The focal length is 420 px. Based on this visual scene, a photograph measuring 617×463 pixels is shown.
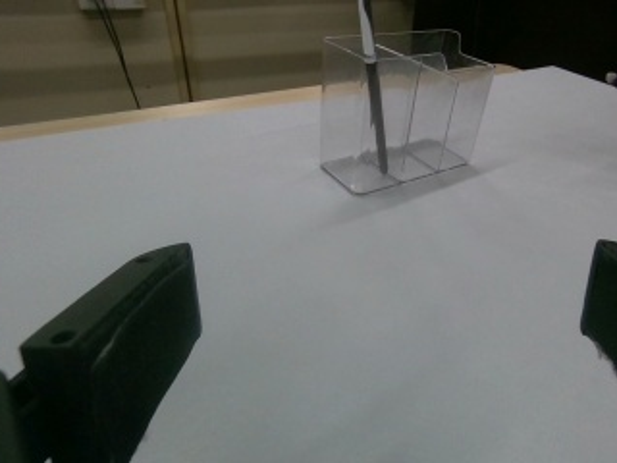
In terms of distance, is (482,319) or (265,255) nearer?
(482,319)

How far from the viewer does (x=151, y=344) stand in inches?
2.87

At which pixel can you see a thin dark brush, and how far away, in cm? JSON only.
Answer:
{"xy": [378, 107], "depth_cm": 27.8}

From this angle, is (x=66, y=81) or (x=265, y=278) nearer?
(x=265, y=278)

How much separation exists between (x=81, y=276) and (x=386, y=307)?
0.170 meters

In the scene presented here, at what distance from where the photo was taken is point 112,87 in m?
1.366

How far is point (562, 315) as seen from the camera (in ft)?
0.724

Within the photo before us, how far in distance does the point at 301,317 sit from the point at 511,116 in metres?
0.381

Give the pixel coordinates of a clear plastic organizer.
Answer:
[423, 107]

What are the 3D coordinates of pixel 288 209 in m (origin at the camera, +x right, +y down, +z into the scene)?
(-0.014, -0.016, 0.303)

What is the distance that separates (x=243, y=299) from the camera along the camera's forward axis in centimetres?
23.1

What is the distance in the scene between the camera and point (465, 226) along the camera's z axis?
0.945 feet

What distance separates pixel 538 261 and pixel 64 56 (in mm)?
1413

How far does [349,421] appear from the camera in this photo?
17.5 centimetres

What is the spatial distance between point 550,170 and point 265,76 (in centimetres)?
141.7

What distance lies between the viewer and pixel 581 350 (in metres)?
0.202

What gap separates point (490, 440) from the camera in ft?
0.546

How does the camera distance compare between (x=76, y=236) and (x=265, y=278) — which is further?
(x=76, y=236)

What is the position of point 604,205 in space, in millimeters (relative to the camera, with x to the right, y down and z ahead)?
(237, -21, 312)
